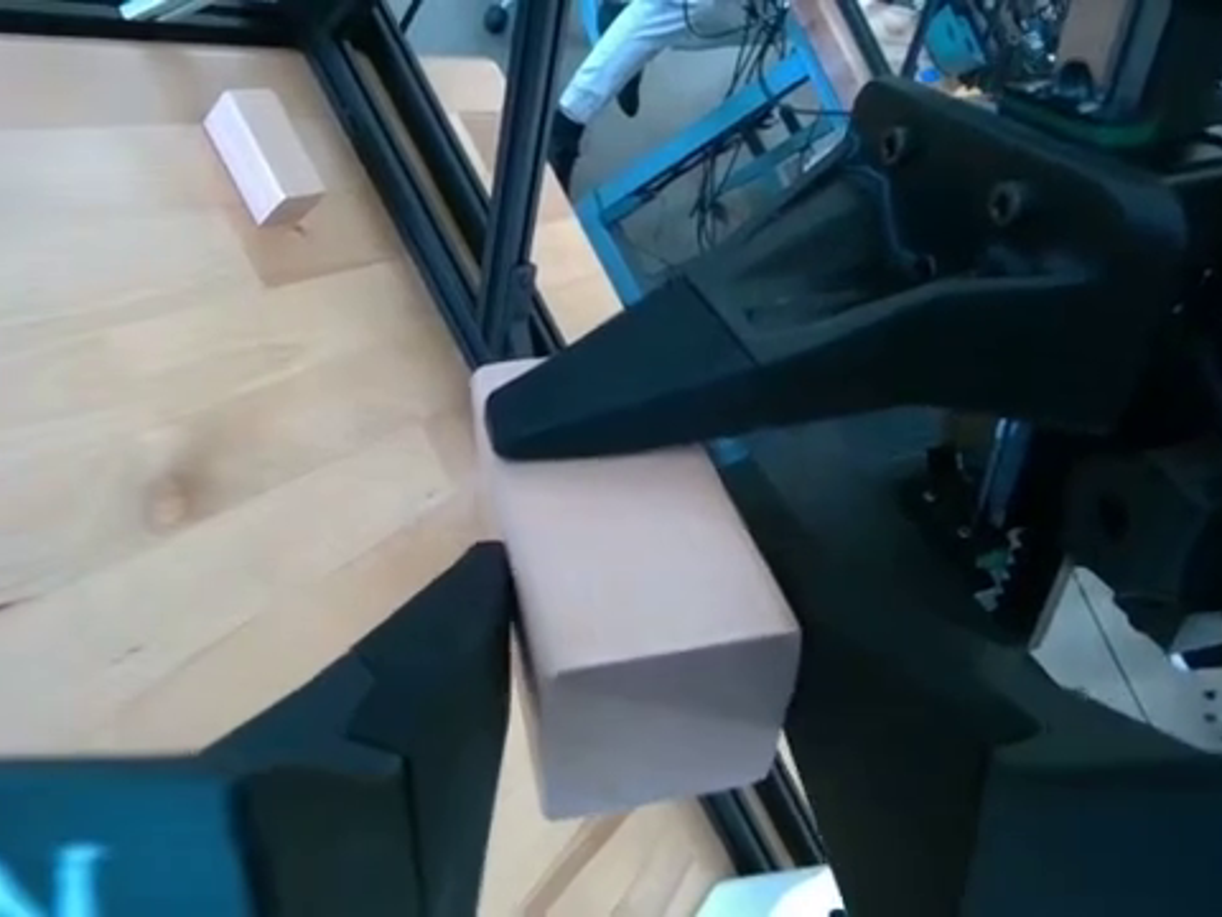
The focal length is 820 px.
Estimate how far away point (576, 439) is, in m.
0.112
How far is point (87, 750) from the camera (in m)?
0.297
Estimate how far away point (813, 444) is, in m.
0.161
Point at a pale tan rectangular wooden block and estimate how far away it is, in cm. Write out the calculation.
Position in the image: (655, 627)
Opposite edges: (521, 594), (756, 550)
Size in the image = √((756 − 521)² + (594 − 550)²) = 239 px
True size ≈ 2.9 cm
Depth = focal length × true size / size in the image = 820 × 2.9 / 239 = 9.9 cm
